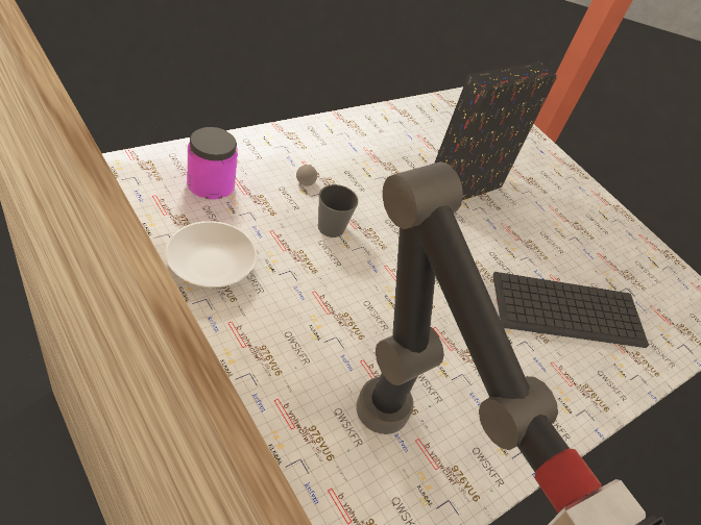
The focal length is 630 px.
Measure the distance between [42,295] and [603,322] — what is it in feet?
3.279

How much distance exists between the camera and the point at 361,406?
0.943 metres

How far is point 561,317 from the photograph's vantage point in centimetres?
117.1

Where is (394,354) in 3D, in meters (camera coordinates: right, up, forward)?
(0.059, -0.122, 0.828)

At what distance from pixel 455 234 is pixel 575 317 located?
1.864 feet

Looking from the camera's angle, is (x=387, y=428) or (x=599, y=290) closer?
(x=387, y=428)

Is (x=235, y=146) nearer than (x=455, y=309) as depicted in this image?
No

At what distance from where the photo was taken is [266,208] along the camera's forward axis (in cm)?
122.4

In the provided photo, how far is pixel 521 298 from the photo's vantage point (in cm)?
117.9

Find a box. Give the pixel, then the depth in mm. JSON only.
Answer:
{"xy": [493, 124], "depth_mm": 1207}

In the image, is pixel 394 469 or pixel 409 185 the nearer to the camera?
pixel 409 185

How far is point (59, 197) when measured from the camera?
0.587 meters

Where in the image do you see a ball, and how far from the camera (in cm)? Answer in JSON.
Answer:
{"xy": [307, 175], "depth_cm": 125.9}

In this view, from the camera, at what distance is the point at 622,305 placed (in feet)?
4.006

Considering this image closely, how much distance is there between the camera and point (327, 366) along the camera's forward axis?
1.015 metres

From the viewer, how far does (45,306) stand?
1.086 metres

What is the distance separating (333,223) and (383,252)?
115 millimetres

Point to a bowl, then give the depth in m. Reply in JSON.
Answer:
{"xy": [211, 254], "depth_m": 1.116}

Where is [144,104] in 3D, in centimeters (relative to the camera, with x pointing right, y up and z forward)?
(-81.6, 62.9, 256.6)

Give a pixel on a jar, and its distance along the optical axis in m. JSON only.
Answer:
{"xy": [212, 163], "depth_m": 1.141}

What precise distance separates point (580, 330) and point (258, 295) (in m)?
0.599
